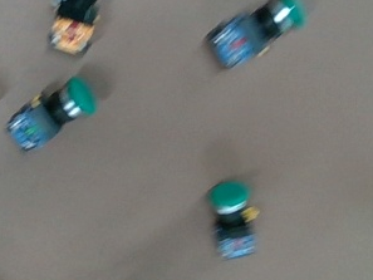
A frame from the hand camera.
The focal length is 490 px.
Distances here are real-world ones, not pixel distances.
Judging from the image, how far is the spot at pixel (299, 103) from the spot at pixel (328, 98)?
2.9 centimeters
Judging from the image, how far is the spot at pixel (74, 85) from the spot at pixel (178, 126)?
11.2 centimeters
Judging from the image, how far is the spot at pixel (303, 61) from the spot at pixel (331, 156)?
10.8 centimeters
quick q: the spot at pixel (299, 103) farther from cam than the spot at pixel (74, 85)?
yes
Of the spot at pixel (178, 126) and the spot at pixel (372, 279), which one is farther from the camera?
the spot at pixel (372, 279)
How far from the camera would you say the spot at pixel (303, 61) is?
47.3 centimeters
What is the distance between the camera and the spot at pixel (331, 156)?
51.8 centimeters
